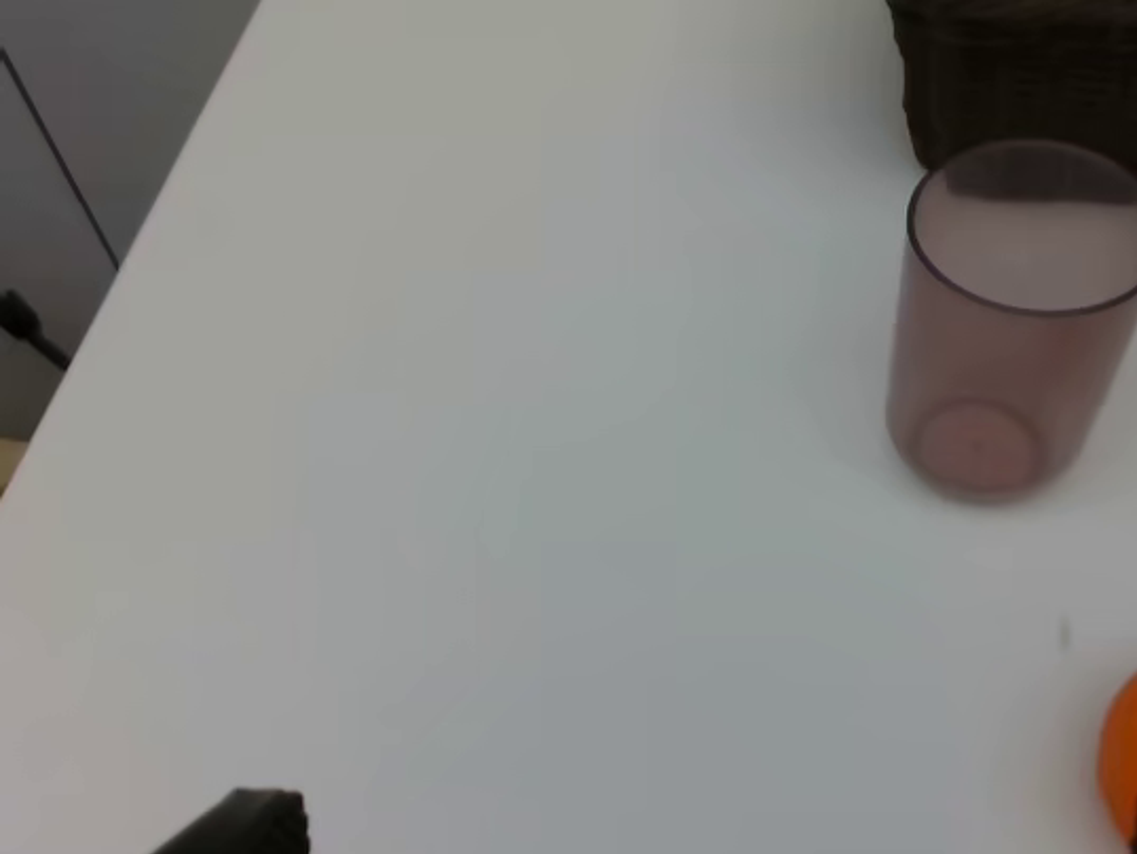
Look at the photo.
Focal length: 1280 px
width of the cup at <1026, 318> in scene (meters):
0.069
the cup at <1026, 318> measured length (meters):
0.111
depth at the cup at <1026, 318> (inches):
13.2
